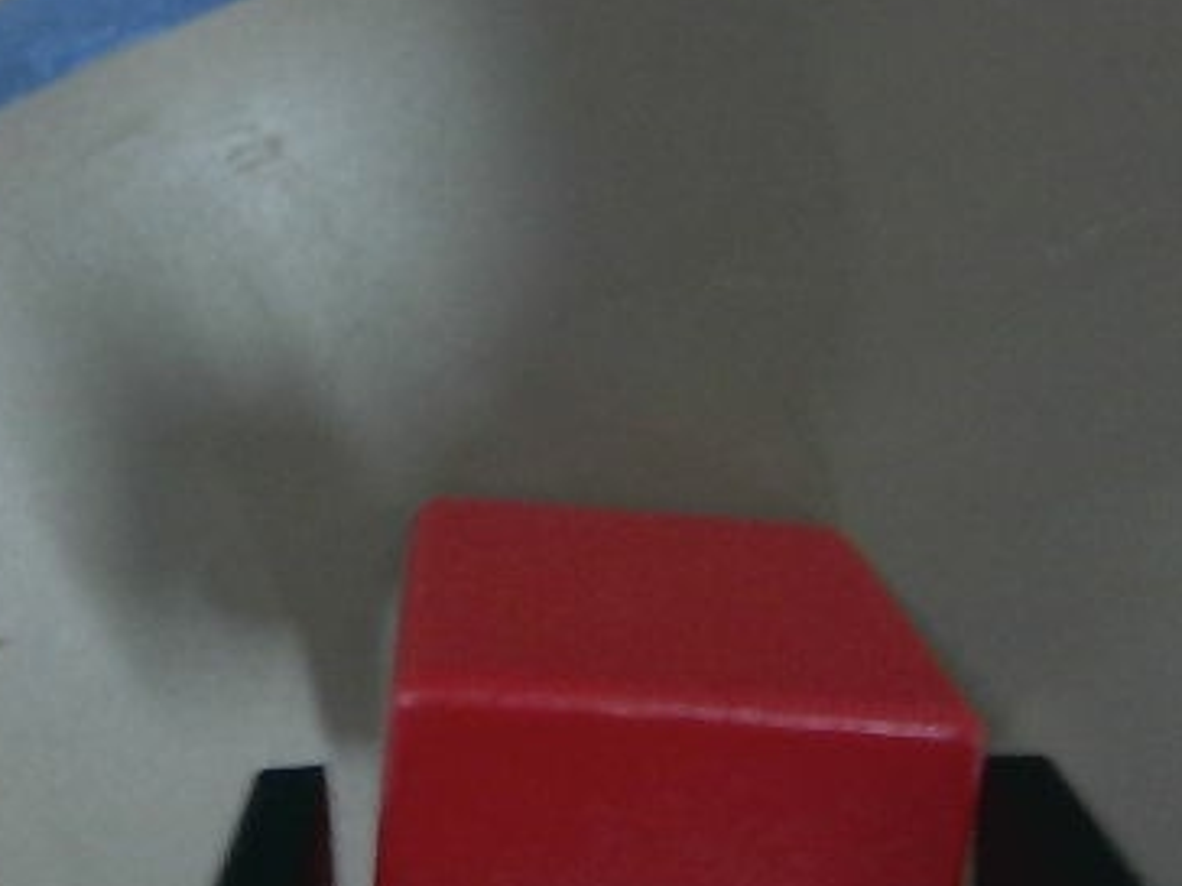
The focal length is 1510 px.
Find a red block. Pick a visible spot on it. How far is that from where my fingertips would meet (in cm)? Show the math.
Where the fingertips would meet: pixel (648, 831), depth ≈ 16.0 cm
Red block: pixel (686, 754), depth ≈ 12.1 cm
Ahead = object depth - fingertip depth = 12.1 - 16.0 = -3.9 cm
Right of the fingertips ≈ 0.0 cm
Down from the fingertips ≈ -2.0 cm
Straight-line distance = √(ahead² + right² + down²) = √((-3.9)² + 0.0² + (-2.0)²) = 4.4 cm
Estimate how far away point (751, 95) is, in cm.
16.1
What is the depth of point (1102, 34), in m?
0.161
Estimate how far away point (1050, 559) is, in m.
0.173
